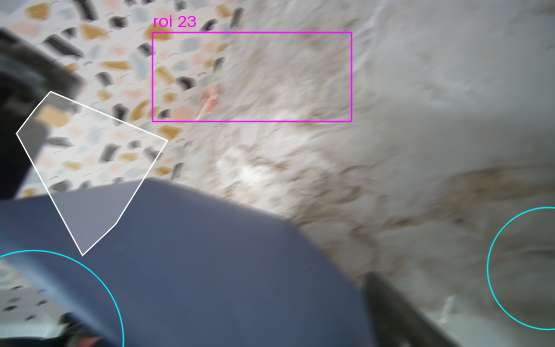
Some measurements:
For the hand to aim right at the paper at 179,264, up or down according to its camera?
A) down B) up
B) up
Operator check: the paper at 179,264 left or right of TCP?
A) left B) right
A) left
